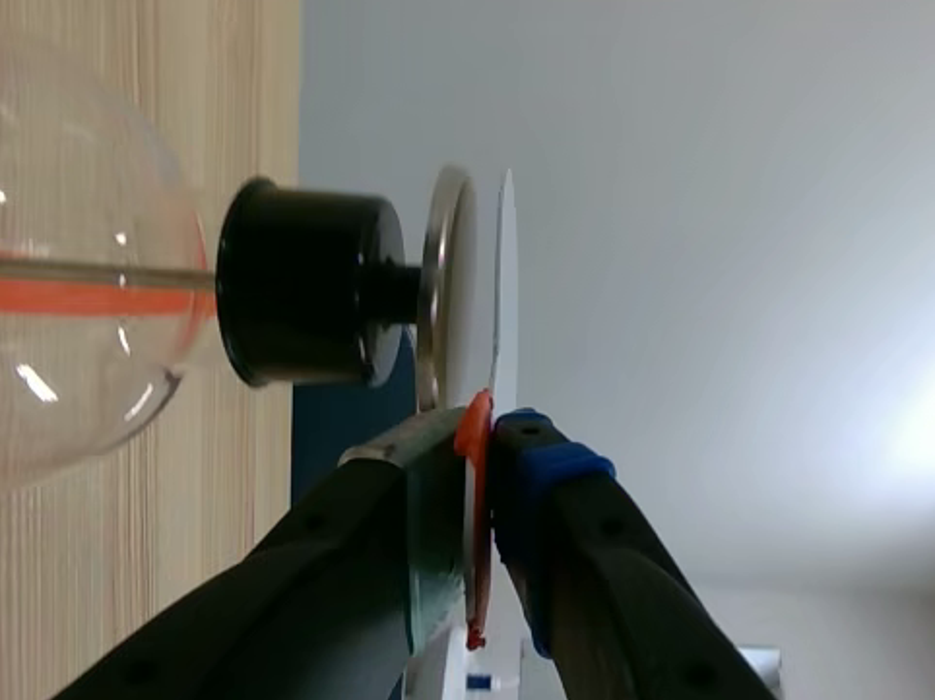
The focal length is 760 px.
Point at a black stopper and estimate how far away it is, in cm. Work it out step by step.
Pixel: (317, 287)
Endpoints: (318, 192), (318, 381)
Span in pixels = 381 - 192 = 189 px
Real span ≈ 3.4 cm
Distance = focal length * real span / span in pixels = 760 * 3.4 / 189 = 13.7 cm
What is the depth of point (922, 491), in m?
2.13
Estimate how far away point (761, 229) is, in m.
1.31
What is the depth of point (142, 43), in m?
0.30
